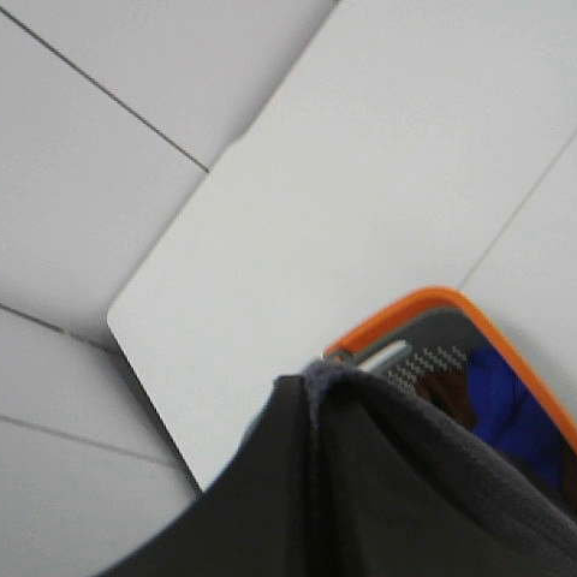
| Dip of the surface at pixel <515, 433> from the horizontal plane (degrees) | 18° |
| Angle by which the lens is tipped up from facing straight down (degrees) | 44° |
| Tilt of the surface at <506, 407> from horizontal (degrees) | 47° |
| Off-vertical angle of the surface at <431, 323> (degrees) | 9° |
